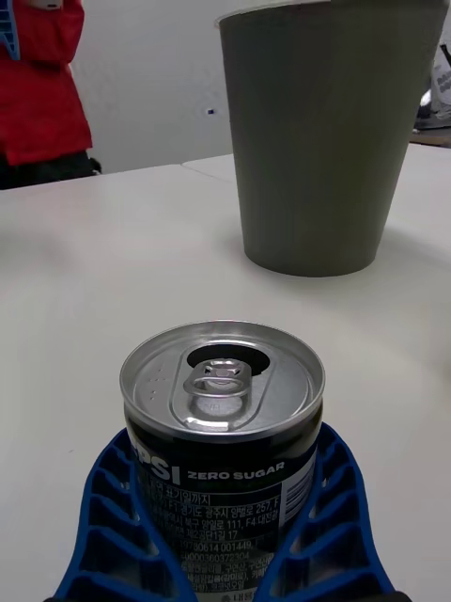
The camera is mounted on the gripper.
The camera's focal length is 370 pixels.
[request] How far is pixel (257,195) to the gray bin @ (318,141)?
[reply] 7.9 cm
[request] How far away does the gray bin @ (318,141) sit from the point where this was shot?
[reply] 30.7 cm
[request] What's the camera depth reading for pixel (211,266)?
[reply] 41.6 cm
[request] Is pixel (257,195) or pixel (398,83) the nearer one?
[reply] Pixel (398,83)
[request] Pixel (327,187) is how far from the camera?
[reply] 32.9 cm
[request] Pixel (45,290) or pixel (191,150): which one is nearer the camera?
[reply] Pixel (45,290)
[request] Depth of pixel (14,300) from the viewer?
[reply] 35.7 cm
